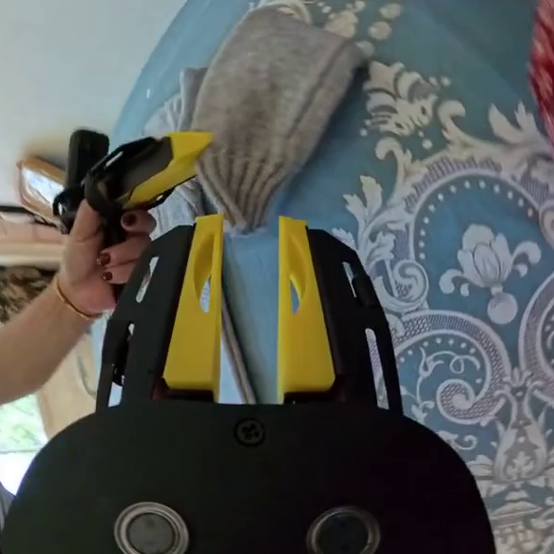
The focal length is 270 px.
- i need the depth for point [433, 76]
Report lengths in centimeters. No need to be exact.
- Approximately 11 centimeters
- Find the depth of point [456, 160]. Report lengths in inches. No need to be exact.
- Approximately 5 inches
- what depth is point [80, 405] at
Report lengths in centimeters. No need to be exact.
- Approximately 228 centimeters
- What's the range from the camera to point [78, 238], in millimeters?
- Approximately 170 millimeters
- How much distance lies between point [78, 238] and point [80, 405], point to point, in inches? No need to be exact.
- Approximately 127 inches
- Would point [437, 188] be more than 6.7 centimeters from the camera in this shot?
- Yes
